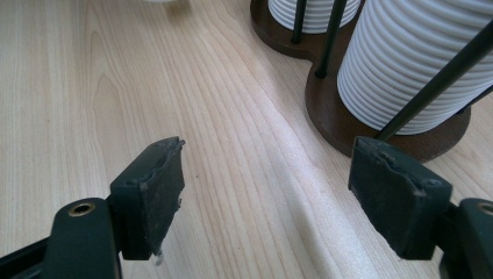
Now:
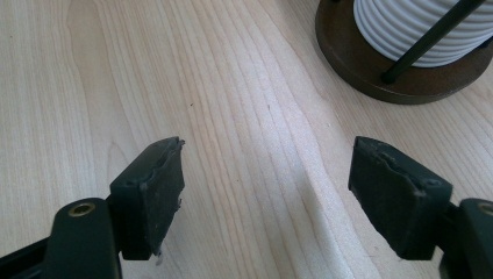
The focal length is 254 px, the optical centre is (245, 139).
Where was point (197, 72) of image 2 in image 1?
[201, 146]
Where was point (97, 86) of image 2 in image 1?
[116, 162]
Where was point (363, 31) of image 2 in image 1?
[347, 104]
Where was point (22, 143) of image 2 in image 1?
[51, 216]
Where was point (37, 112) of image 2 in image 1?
[65, 187]
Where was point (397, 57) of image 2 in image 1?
[380, 127]
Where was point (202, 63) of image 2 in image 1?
[206, 137]
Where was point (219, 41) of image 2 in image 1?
[220, 116]
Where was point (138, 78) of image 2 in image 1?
hidden
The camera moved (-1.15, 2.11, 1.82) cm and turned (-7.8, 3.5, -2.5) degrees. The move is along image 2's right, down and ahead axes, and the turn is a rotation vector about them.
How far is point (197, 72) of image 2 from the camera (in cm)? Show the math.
Match in image 1: (201, 146)
Lens distortion: small
With the camera's turn undone = (201, 146) rotated by (7.8, -3.5, 2.5) degrees = (185, 109)
Disparity in y = 109 − 72 = 37 px
Pixels from centre = 109 − 139 = -30 px
Depth = (focal length × move down − pixels from centre × move ahead) ÷ disparity = (254 × 2.11 − (-30) × 1.82) ÷ 37 = (535.94 − (-54.6)) ÷ 37 = 590.54 ÷ 37 = 16.0 cm
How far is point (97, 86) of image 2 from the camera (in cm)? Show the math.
Match in image 1: (116, 162)
Lens distortion: small
With the camera's turn undone = (116, 162) rotated by (7.8, -3.5, 2.5) degrees = (96, 121)
Disparity in y = 121 − 86 = 35 px
Pixels from centre = 121 − 139 = -18 px
Depth = (focal length × move down − pixels from centre × move ahead) ÷ disparity = (254 × 2.11 − (-18) × 1.82) ÷ 35 = (535.94 − (-32.76)) ÷ 35 = 568.7 ÷ 35 = 16.2 cm
